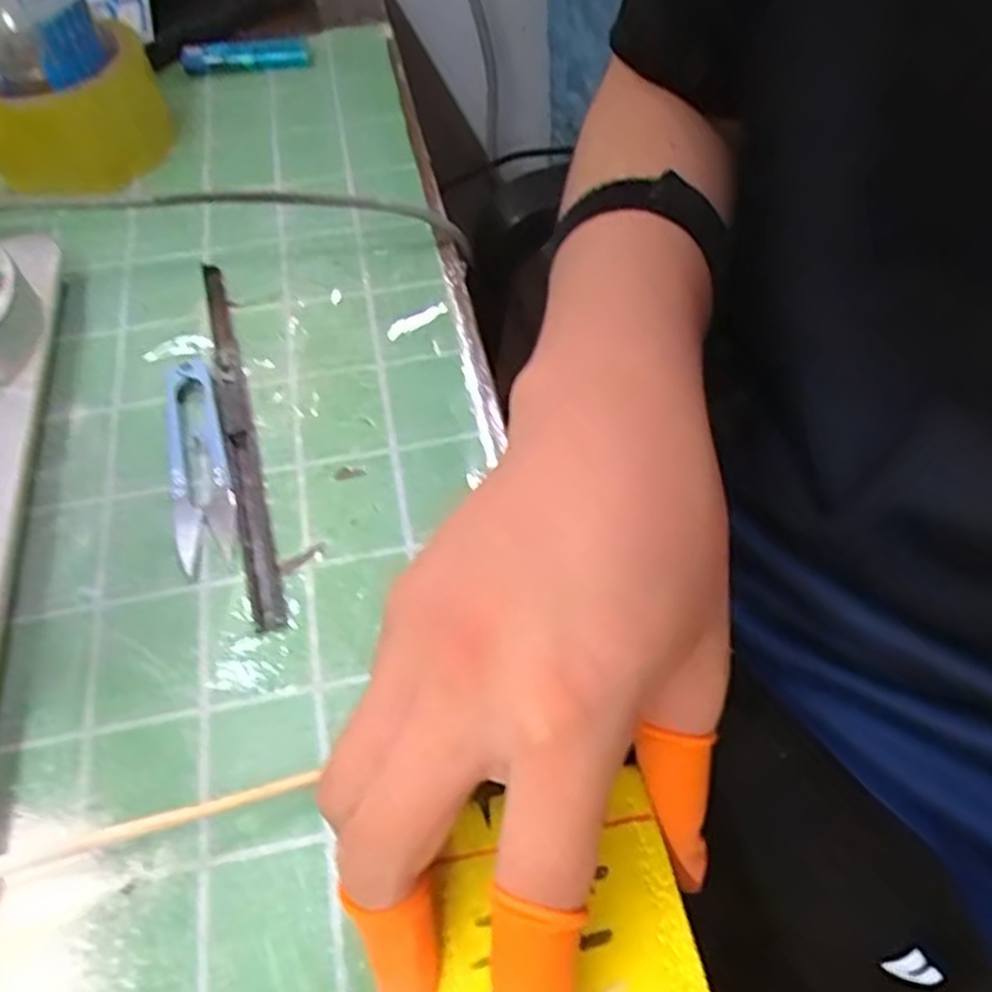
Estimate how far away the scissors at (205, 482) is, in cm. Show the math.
Edges: (181, 362), (196, 577)
True size parallel to the image plane: about 8.7 cm
Size in the image = sqrt((196 - 181)^2 + (577 - 362)^2) = 216 px
Focal length: about 770 px
Distance = focal length * true size / size in the image = 770 * 8.7 / 216 = 31.0 cm
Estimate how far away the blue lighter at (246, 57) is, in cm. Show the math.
Edges: (180, 60), (312, 51)
True size parallel to the image plane: about 8.2 cm
Size in the image = sqrt((312 - 180)^2 + (60 - 51)^2) = 132 px
Distance = focal length * true size / size in the image = 770 * 8.2 / 132 = 47.8 cm
